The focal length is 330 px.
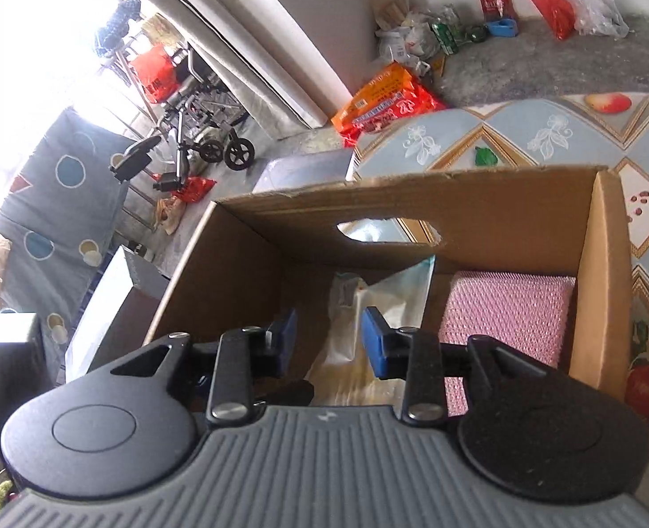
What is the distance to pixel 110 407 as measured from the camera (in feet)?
0.174

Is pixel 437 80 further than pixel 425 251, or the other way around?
pixel 437 80

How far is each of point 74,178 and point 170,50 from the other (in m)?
1.005

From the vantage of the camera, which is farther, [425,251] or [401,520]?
[425,251]

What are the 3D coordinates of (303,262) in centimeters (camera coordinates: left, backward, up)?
(2.0, -31.2, 0.1)

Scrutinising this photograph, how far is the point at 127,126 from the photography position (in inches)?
75.80

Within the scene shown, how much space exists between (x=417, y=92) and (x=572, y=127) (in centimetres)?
101.1

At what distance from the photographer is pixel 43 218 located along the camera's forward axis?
1.514m

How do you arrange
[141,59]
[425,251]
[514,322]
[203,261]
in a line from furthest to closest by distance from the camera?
[141,59] → [203,261] → [425,251] → [514,322]

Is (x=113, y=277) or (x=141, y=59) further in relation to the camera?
(x=141, y=59)

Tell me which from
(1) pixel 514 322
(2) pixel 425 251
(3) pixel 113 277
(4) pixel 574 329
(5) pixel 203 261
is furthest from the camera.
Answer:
(3) pixel 113 277

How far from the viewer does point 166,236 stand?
194.0 cm

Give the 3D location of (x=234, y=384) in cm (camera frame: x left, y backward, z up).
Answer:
(2.0, -6.9, -2.7)

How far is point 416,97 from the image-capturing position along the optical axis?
1103 millimetres

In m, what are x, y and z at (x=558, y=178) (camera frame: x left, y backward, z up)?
(-0.107, -0.122, 0.037)

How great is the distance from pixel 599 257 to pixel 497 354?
8.0 centimetres

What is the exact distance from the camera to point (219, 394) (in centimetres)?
6.5

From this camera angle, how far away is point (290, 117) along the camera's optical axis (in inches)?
56.31

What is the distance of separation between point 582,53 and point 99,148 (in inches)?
104.15

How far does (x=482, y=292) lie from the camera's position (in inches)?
7.67

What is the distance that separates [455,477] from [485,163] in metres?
0.311

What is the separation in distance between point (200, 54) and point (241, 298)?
1358 mm

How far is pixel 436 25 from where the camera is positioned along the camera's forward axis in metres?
1.083
